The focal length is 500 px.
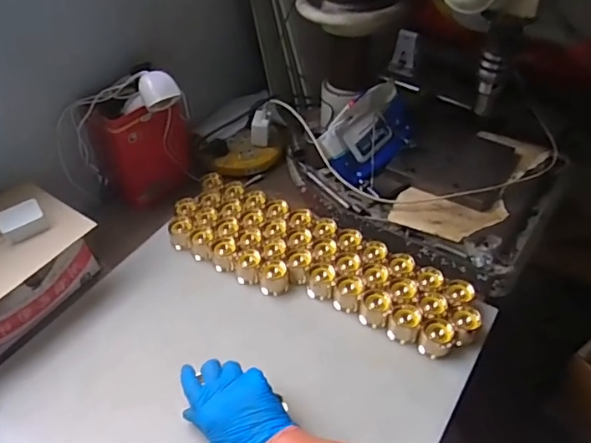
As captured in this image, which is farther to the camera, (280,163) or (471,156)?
(280,163)

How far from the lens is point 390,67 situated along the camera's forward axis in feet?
3.929

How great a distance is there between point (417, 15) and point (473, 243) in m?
0.572

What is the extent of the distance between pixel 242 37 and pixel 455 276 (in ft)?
1.954

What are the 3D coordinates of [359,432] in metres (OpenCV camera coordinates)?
(0.071, 0.236, 0.567)

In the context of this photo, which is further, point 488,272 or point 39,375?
point 488,272

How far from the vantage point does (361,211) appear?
816 millimetres

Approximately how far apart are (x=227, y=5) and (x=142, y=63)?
20.5cm

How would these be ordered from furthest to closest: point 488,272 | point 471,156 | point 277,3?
1. point 277,3
2. point 471,156
3. point 488,272

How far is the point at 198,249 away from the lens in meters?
0.768

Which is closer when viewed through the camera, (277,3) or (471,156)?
(471,156)

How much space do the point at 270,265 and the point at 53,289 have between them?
299mm

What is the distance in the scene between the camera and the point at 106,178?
80.0 cm

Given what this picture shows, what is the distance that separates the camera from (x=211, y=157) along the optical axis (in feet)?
3.078

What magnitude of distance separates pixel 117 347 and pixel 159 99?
1.156ft

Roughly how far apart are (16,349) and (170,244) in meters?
0.260

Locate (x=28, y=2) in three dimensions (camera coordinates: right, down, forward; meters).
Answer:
(-0.368, -0.303, 0.678)

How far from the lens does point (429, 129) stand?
0.904 meters

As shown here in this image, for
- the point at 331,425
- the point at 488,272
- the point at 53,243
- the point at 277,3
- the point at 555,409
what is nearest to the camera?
the point at 331,425

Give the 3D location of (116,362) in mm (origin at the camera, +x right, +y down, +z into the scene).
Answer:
(-230, 181, 637)

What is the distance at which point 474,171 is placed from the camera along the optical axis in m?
0.831

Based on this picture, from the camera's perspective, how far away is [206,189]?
0.839 metres

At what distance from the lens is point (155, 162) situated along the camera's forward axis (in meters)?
0.819
